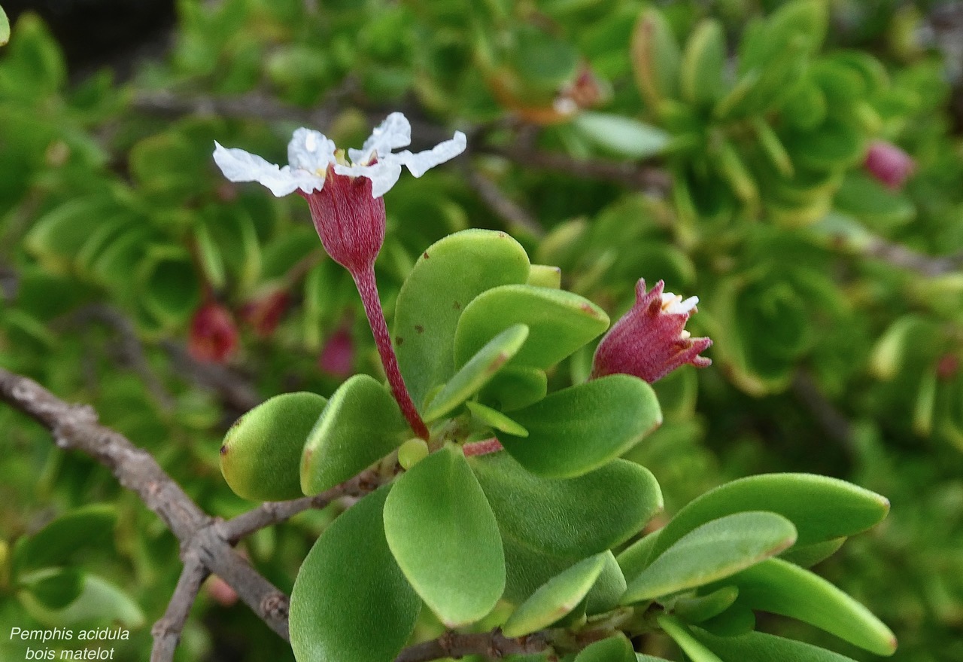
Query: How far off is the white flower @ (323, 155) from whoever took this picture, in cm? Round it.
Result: 9
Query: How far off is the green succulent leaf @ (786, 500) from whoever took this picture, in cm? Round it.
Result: 9
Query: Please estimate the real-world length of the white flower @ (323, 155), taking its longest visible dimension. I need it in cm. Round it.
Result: 2
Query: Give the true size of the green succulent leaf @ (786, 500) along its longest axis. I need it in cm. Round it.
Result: 2
